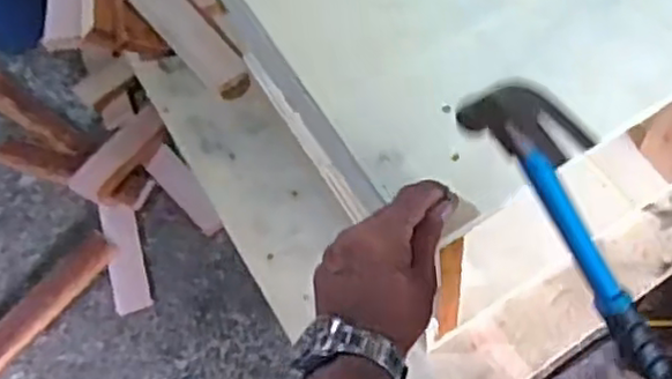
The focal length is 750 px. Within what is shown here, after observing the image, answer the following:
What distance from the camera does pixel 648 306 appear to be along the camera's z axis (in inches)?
54.86

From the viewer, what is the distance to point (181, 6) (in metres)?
1.057

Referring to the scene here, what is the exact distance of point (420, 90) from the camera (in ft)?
2.099

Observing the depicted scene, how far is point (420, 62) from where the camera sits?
0.652m

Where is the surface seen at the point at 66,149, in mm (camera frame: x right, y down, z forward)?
(-522, -84, 1646)

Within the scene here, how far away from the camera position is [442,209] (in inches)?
21.26

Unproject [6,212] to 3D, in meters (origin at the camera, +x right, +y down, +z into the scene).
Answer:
(-0.613, 0.038, 1.611)

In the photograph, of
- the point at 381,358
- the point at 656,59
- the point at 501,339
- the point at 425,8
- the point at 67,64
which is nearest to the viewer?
the point at 381,358

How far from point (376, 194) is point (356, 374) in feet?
0.546

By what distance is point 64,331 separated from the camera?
4.895 ft

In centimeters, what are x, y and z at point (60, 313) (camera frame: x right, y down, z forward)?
(-48.0, 22.0, 150.8)

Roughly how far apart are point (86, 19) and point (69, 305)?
625mm

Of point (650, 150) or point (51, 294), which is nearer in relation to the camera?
point (650, 150)

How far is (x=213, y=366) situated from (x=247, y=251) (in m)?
0.578

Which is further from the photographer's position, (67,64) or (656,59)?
(67,64)

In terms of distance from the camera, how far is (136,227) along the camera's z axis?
155.2 centimetres

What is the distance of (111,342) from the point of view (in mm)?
1470

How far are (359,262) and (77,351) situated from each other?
1.081 meters

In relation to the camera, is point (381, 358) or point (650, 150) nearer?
point (381, 358)

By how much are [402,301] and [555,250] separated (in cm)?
42.8

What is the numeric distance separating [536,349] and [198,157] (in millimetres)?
473

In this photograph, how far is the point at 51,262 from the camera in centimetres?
157.6

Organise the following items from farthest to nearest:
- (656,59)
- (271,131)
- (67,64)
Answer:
(67,64), (271,131), (656,59)
